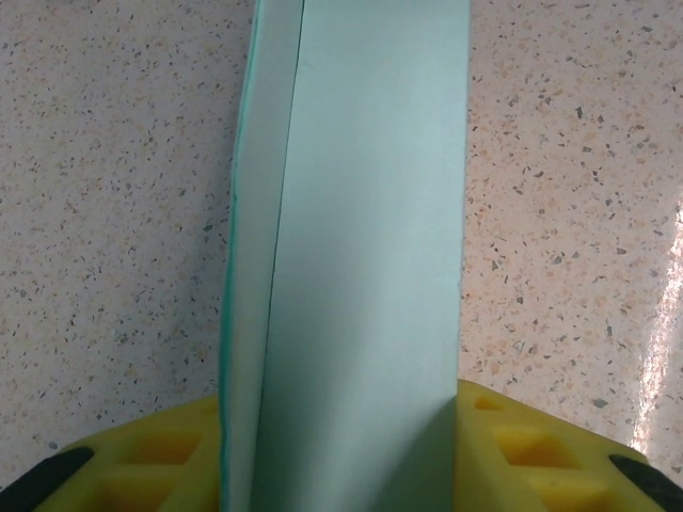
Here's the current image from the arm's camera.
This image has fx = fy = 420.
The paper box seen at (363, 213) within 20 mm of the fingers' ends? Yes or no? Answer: no
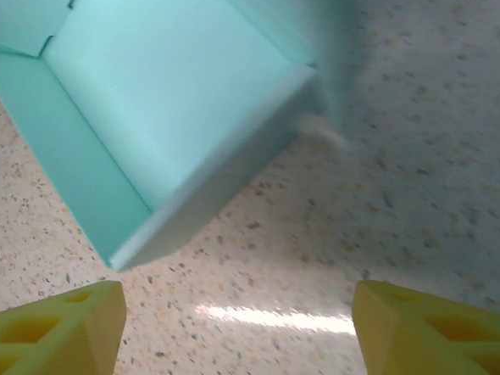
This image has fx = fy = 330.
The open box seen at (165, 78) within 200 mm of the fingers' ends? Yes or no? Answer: yes
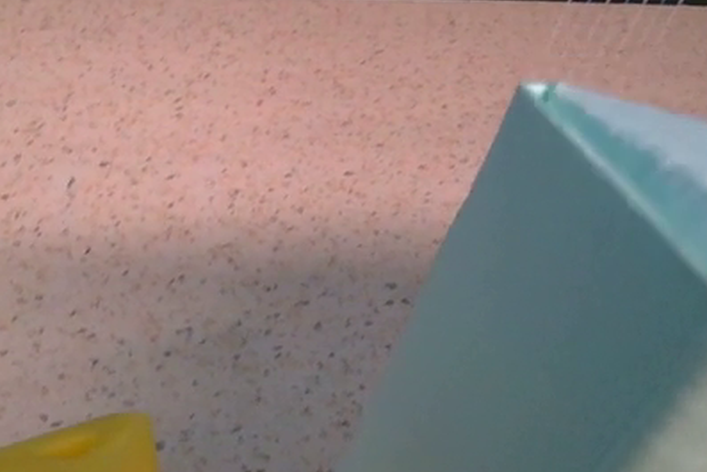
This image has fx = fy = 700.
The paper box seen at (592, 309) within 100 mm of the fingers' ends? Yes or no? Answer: yes
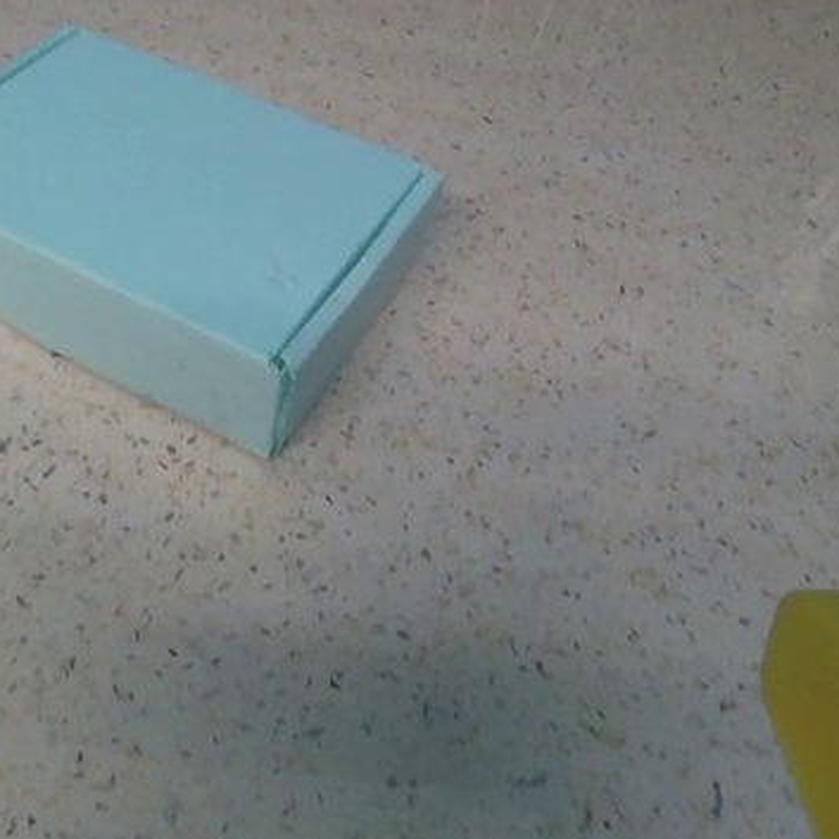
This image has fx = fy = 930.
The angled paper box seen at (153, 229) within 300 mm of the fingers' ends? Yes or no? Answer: yes
